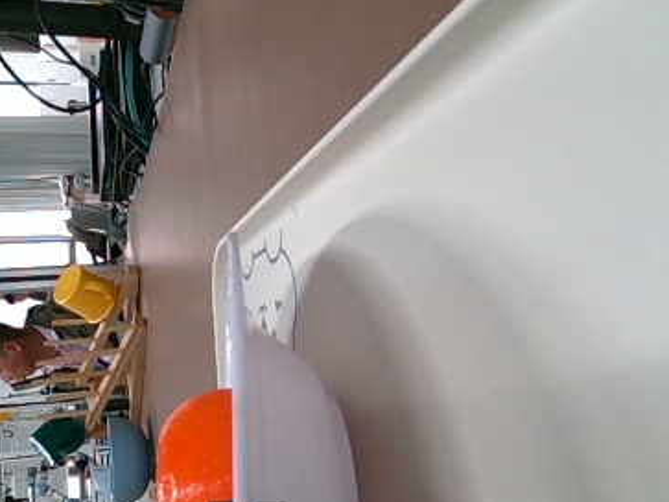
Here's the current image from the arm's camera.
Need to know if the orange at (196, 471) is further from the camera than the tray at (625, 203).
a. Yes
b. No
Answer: a
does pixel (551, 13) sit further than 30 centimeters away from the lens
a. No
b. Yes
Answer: a
